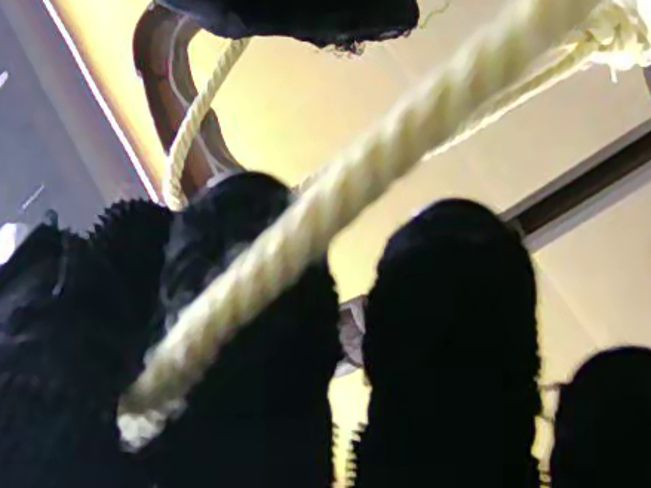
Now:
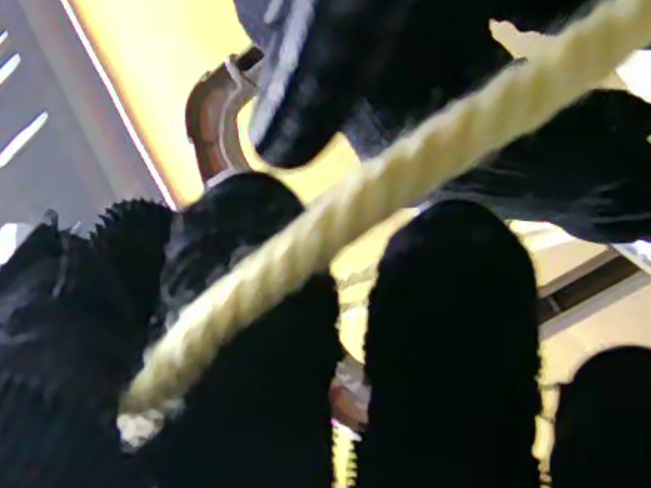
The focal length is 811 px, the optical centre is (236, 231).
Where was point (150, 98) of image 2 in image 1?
[108, 49]
